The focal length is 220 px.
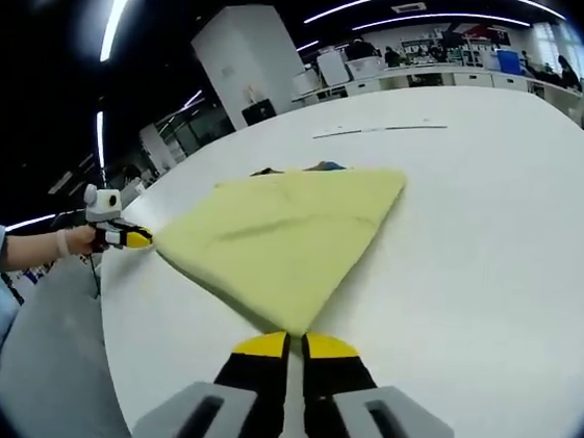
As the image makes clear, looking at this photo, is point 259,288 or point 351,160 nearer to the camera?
point 259,288

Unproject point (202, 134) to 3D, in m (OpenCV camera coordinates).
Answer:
(-2.121, -2.031, 4.666)

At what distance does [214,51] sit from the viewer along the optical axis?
233.0cm

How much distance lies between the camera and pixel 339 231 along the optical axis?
16.0 centimetres

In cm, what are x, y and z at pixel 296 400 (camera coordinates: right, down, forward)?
(0.2, 9.9, 9.0)

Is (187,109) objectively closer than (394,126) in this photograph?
No

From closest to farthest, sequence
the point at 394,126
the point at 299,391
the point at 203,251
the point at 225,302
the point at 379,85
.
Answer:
the point at 299,391, the point at 225,302, the point at 203,251, the point at 394,126, the point at 379,85

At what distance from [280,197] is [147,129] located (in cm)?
609.8

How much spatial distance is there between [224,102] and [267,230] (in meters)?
3.387

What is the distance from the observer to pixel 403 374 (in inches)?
3.27

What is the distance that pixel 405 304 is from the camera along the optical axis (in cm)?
11.6

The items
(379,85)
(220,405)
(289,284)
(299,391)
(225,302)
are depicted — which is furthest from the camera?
(379,85)

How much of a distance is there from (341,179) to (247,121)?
109.35 inches

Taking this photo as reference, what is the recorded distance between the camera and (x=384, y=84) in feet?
6.077

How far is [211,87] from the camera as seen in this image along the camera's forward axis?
2951 mm

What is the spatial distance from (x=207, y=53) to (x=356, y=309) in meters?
3.649

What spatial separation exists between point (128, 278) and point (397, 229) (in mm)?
423

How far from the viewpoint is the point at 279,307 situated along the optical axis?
5.01 inches

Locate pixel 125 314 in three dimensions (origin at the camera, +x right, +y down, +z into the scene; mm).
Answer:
(-236, 132, 222)

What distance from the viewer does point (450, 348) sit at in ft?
0.266

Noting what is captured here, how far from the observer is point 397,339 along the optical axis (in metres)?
0.101

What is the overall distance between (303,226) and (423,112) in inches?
16.02

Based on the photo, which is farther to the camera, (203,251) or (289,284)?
(203,251)
